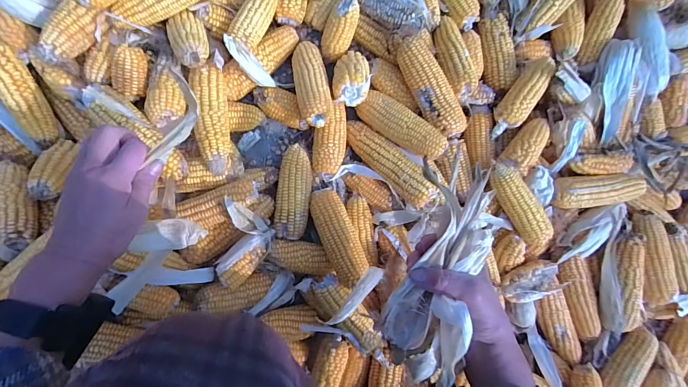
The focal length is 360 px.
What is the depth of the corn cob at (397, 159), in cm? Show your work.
Edges: (347, 121), (430, 201)
Actual size: about 17.5 cm
Apparent size = sqrt((430 - 347)^2 + (201 - 121)^2) = 115 px
Depth = focal length * actual size / apparent size = 360 * 17.5 / 115 = 54.8 cm
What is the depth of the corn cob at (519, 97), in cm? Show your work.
Edges: (549, 57), (492, 139)
Actual size: about 16.1 cm
Apparent size = sqrt((549 - 492)^2 + (139 - 57)^2) = 100 px
Depth = focal length * actual size / apparent size = 360 * 16.1 / 100 = 58.0 cm
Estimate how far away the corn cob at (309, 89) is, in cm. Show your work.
Edges: (302, 40), (320, 127)
Actual size: about 13.2 cm
Apparent size = sqrt((320 - 302)^2 + (127 - 40)^2) = 89 px
Depth = focal length * actual size / apparent size = 360 * 13.2 / 89 = 53.4 cm
